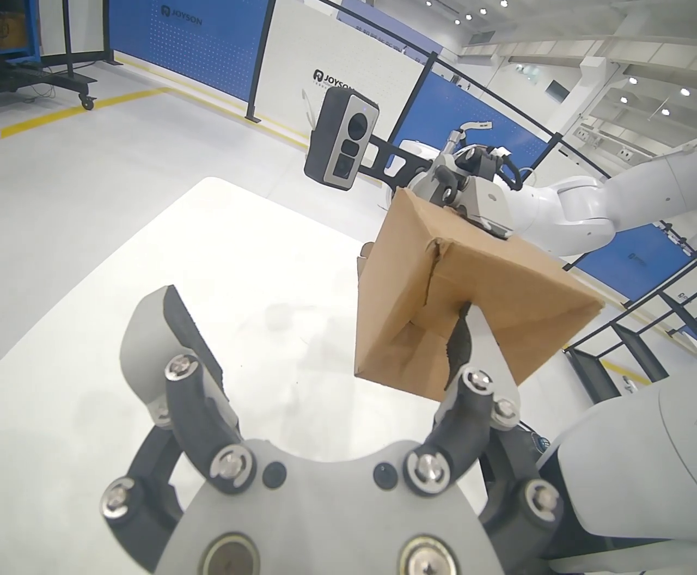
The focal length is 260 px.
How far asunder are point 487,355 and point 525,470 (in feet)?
0.12

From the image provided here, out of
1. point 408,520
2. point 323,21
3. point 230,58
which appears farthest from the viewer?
point 230,58

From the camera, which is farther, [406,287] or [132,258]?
[132,258]

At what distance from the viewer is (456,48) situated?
4498mm

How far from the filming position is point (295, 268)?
49.0 centimetres

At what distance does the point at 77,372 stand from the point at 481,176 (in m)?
0.39

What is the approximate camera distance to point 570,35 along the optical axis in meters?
3.65

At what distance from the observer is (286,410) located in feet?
1.02

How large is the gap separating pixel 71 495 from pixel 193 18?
3.45 metres

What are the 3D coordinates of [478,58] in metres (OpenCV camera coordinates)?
(2.565, -4.104, 4.269)

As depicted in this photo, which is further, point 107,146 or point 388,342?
point 107,146

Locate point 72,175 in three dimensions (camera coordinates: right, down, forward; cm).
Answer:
(-131.4, -58.8, 121.5)

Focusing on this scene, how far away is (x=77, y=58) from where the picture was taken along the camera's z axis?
2.05 m

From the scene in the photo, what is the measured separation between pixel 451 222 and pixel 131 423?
319 millimetres

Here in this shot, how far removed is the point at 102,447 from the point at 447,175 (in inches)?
14.15

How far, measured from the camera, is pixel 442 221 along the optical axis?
0.369 ft

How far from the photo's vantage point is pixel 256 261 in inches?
18.05

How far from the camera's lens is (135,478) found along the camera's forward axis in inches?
2.50

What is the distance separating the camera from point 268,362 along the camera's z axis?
344mm

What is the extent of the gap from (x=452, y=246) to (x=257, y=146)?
2631mm

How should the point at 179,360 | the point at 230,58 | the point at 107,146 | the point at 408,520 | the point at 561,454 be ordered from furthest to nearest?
the point at 230,58
the point at 107,146
the point at 561,454
the point at 179,360
the point at 408,520

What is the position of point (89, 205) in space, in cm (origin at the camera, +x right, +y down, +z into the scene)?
(-112.7, -40.0, 113.5)

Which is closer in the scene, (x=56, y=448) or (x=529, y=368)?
(x=529, y=368)
